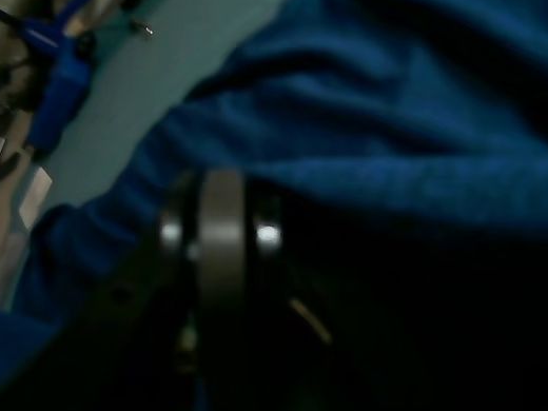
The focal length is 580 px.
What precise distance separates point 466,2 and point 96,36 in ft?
1.916

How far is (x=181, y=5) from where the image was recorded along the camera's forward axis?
542 millimetres

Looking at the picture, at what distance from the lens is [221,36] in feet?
1.474

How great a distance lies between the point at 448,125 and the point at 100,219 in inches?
11.37

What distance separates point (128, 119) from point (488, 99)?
15.24 inches

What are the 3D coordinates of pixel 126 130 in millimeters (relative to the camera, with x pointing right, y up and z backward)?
(-138, 70, -536)

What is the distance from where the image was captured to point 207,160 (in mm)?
348

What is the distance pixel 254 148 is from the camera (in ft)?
1.053

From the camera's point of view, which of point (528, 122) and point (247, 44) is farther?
point (247, 44)

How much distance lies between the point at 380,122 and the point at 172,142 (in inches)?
6.98

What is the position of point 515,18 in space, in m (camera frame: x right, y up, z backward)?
(0.091, 0.071, -0.227)

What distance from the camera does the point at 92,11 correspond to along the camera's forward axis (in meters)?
0.724

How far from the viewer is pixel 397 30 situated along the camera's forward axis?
0.276 metres

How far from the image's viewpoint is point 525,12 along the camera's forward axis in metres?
0.229

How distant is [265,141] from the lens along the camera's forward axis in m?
0.317

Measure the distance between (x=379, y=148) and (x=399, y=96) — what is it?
0.027m

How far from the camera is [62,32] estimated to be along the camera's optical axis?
743mm

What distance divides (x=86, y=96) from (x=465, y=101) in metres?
0.541

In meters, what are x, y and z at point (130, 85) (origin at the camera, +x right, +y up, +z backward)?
(-0.144, 0.119, -0.571)

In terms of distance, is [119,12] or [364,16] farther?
[119,12]

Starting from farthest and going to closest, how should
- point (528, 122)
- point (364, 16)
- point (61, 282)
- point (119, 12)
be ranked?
1. point (119, 12)
2. point (61, 282)
3. point (364, 16)
4. point (528, 122)

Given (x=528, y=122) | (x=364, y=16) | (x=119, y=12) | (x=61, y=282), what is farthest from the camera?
(x=119, y=12)
